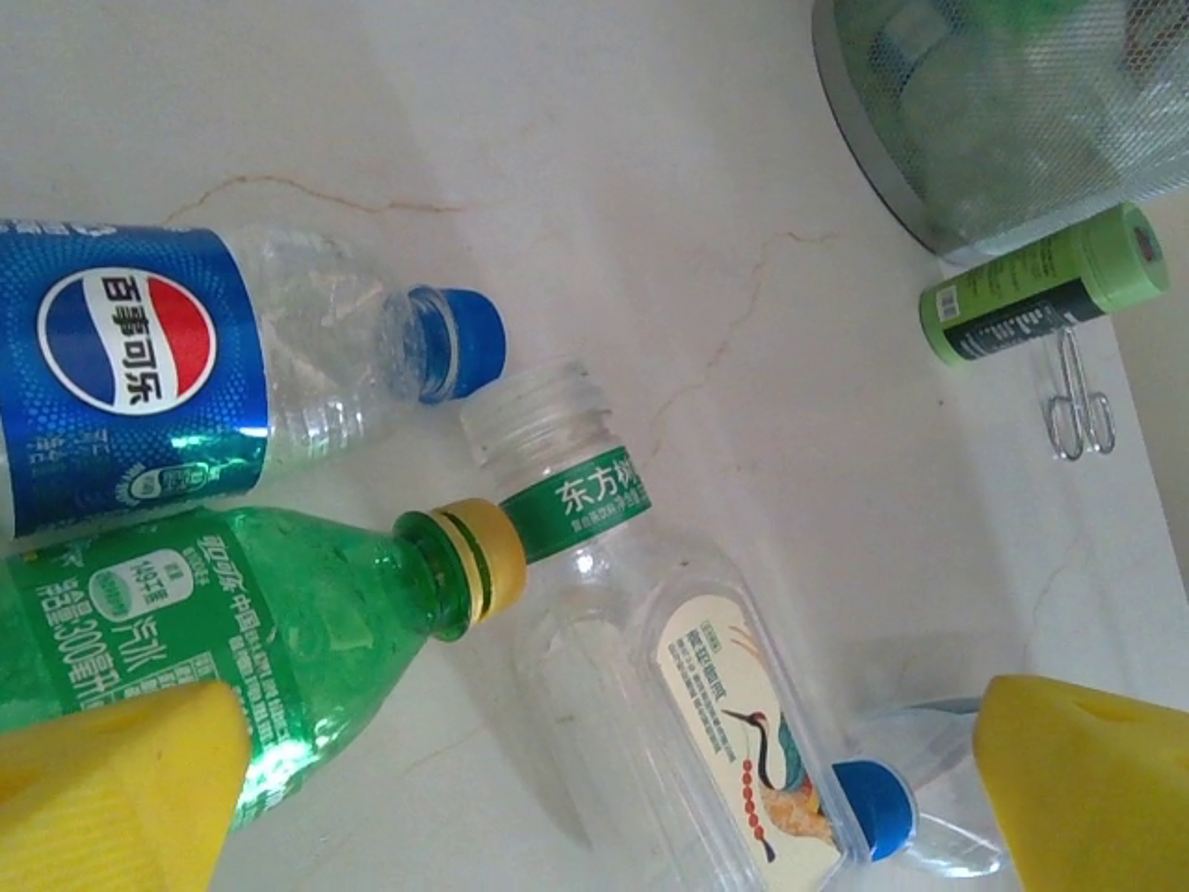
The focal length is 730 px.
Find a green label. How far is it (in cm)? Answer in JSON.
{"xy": [591, 497], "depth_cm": 18.8}
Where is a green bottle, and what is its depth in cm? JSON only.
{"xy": [307, 612], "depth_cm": 13.1}
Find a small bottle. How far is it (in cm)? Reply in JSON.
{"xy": [703, 788], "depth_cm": 17.5}
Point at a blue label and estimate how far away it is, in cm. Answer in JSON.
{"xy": [134, 394], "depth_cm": 12.5}
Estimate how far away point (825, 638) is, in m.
0.299
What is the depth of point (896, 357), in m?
0.392
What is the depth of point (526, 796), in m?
0.205
